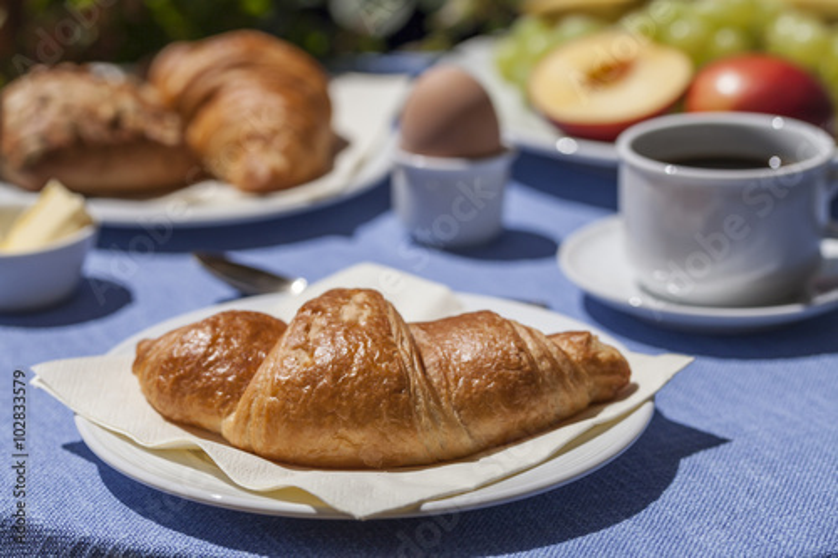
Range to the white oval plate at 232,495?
about 0.429 meters
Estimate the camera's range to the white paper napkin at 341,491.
about 0.425 meters
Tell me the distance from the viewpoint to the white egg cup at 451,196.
about 0.655 meters
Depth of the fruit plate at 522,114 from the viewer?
about 0.772 meters
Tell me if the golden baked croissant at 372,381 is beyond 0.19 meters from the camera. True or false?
true
